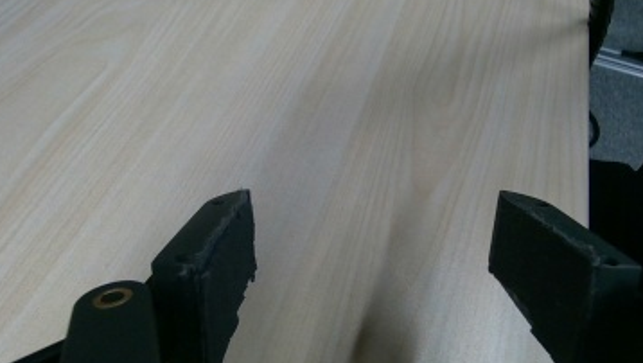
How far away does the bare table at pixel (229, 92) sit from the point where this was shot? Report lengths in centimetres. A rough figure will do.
19
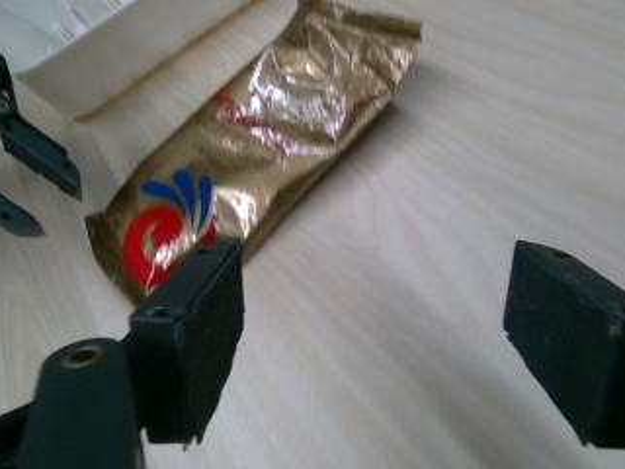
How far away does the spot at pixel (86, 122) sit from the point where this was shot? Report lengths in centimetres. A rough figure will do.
32
